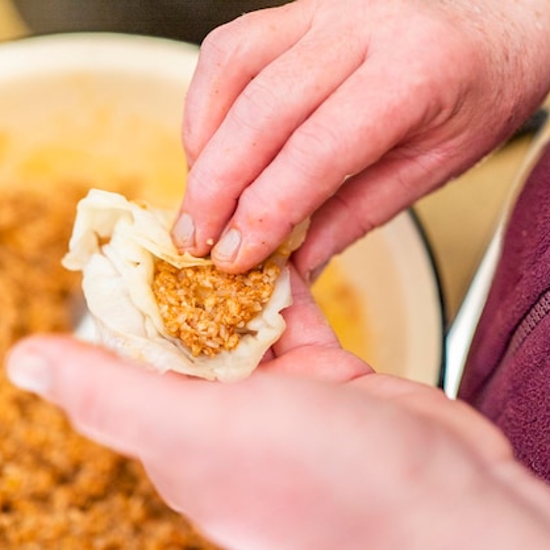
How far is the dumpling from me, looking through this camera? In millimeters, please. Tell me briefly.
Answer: 406 millimetres or so.
